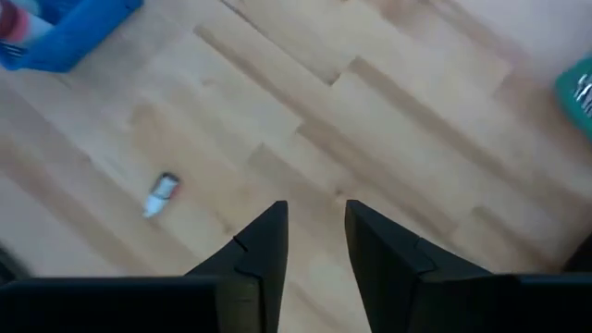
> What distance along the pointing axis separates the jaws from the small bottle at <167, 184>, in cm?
18.0cm
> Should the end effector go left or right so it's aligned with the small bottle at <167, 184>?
Left
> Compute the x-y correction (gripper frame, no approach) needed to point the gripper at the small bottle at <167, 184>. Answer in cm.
Left: 13.8cm, down: 6.9cm
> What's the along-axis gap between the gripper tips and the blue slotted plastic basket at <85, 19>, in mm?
226mm
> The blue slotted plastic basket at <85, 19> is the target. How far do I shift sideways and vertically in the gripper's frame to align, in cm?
Left: 21.5cm, up: 8.6cm
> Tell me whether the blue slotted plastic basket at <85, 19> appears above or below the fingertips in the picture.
Above
